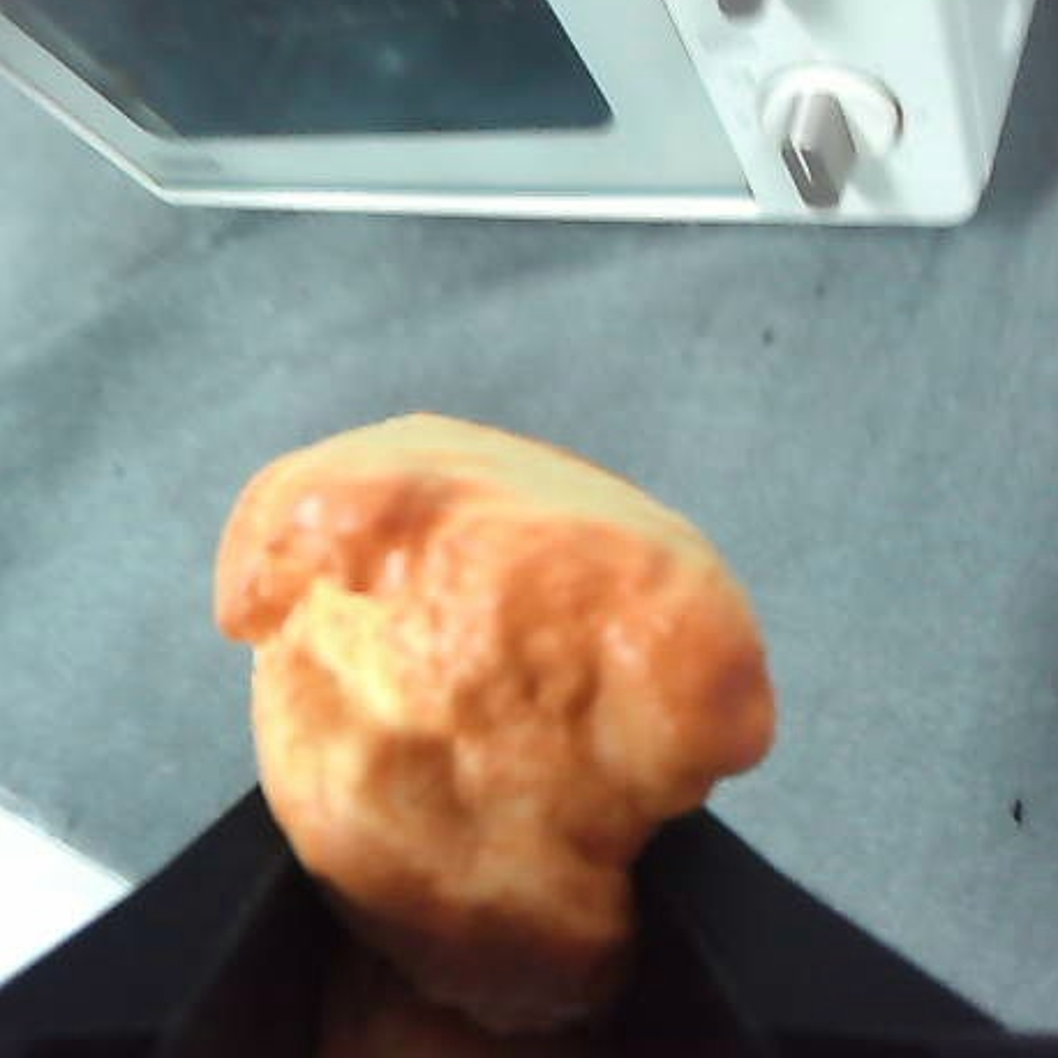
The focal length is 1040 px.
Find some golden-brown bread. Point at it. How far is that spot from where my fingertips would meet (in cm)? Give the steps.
Where the fingertips would meet: at (467, 750), depth ≈ 12.3 cm
Golden-brown bread: at (488, 698), depth ≈ 7.8 cm
Forward = object depth − fingertip depth = 7.8 − 12.3 = -4.5 cm
Right of the fingertips ≈ 0.1 cm
Down from the fingertips ≈ -1.5 cm
Distance = √(forward² + right² + down²) = √((-4.5)² + 0.1² + (-1.5)²) = 4.7 cm
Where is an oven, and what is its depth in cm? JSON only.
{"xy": [398, 68], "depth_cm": 33.7}
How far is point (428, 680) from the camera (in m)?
0.08
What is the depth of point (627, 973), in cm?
8.7
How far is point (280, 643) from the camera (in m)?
0.09
